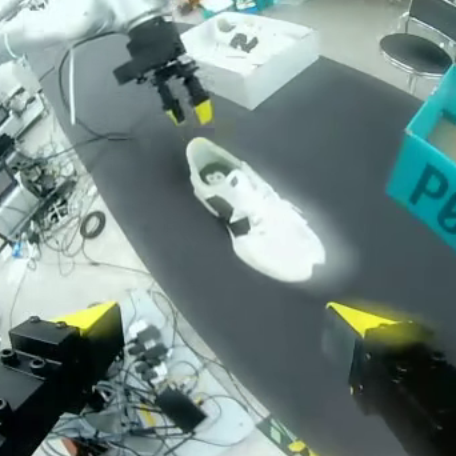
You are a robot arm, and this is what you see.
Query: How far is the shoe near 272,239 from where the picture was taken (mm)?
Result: Depth: 396 millimetres.
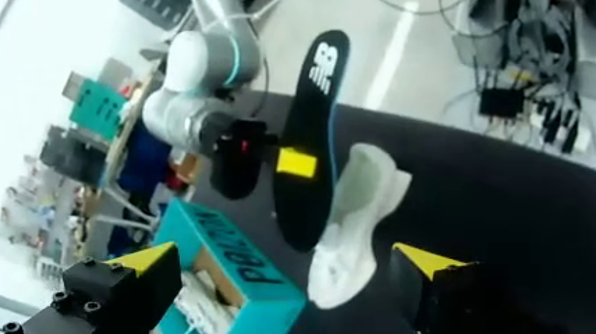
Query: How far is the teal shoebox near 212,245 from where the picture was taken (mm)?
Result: Depth: 549 millimetres.
